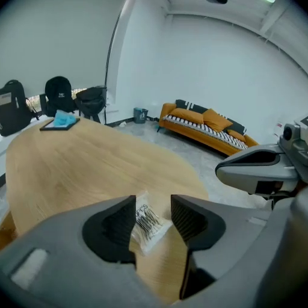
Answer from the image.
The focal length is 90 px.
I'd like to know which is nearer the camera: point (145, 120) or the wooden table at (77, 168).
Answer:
The wooden table at (77, 168), by the look of it.
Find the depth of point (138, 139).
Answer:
Point (138, 139) sits about 40.7 cm away.
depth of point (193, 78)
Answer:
Looks like 143.6 cm.
